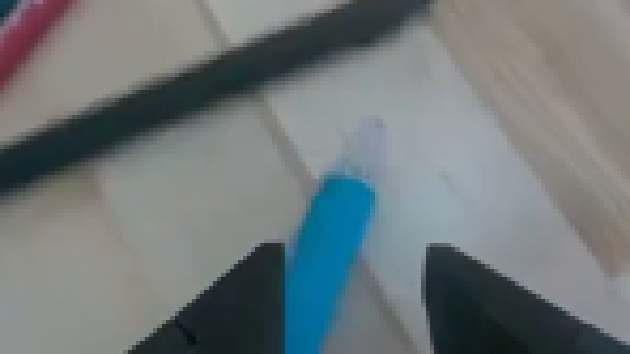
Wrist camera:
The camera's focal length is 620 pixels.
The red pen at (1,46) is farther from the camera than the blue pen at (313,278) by 0.8in.
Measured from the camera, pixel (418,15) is 6.0in away.
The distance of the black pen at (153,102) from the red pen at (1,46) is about 1.7in.
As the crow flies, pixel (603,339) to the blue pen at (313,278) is 2.5in.
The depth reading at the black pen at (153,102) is 5.6in.
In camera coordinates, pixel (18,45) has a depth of 5.9in.
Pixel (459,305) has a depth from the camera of 3.5in.
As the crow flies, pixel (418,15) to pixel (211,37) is 2.0in.
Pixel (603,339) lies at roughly 2.8in from the camera.
